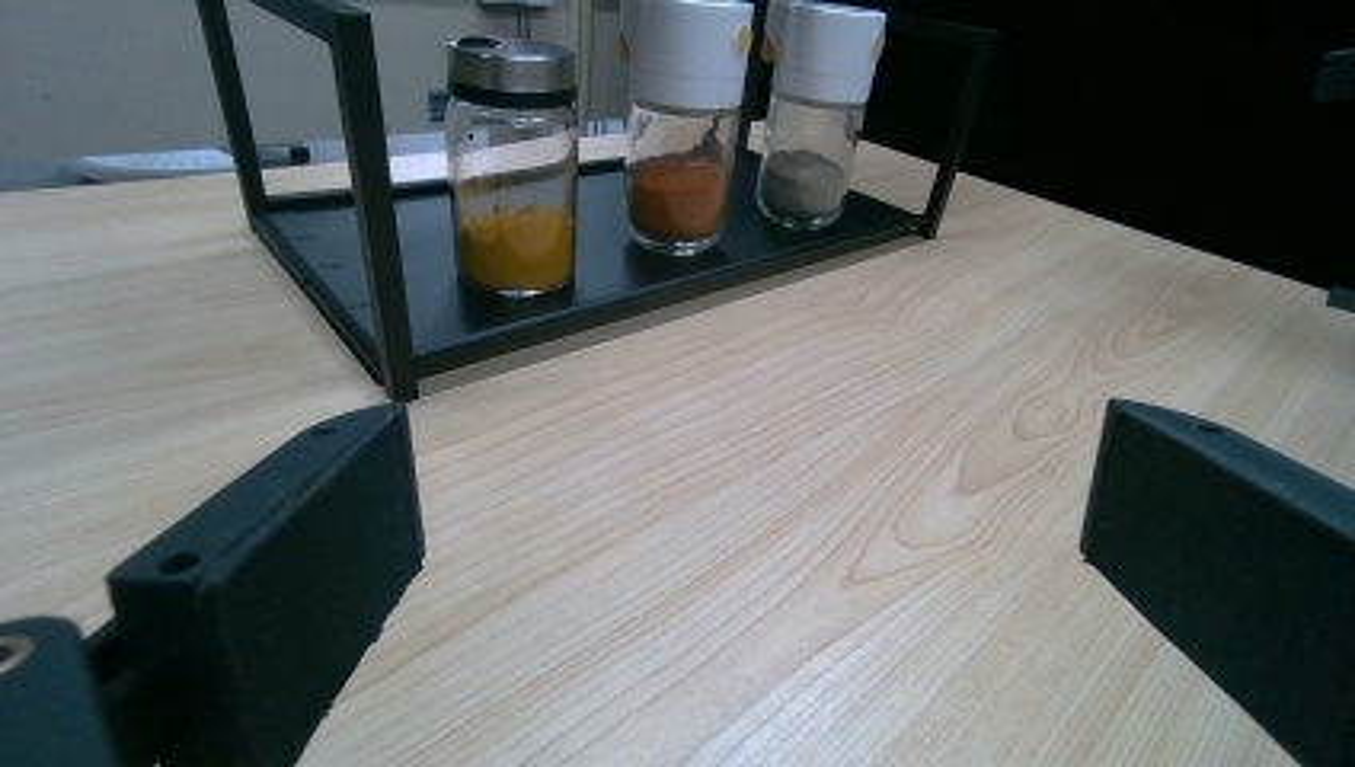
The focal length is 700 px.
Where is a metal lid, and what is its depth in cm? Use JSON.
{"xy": [509, 68], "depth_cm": 31.6}
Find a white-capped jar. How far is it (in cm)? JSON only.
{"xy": [685, 36], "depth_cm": 38.3}
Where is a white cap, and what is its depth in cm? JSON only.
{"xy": [826, 36], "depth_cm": 43.1}
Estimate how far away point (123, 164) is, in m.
1.381
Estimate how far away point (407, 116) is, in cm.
158.6
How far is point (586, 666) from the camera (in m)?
0.205
